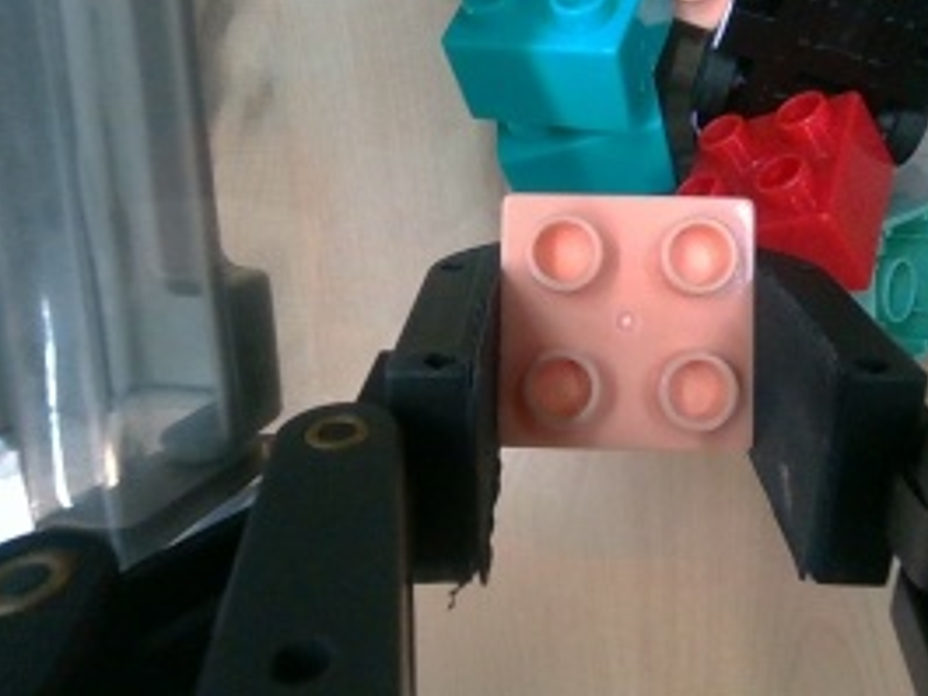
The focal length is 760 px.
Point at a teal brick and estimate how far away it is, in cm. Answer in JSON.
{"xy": [555, 40], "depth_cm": 12.2}
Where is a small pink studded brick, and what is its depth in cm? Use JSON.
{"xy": [625, 267], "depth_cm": 10.0}
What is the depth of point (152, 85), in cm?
7.3
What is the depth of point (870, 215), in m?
0.13
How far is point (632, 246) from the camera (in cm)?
10.0
